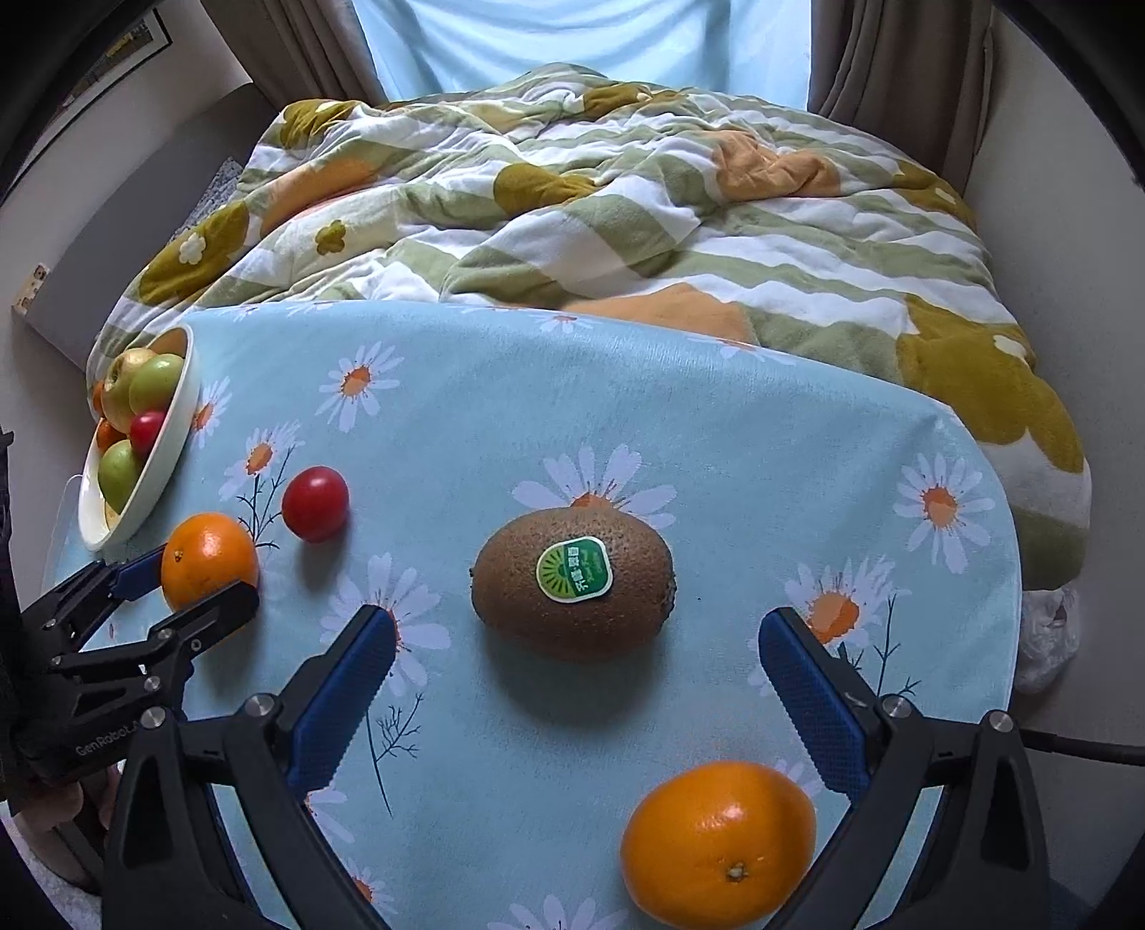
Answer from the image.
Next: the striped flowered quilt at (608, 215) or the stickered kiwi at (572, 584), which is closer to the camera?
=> The stickered kiwi.
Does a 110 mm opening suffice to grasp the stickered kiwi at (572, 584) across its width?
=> Yes.
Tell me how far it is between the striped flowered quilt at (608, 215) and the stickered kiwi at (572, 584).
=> 42.5 cm.
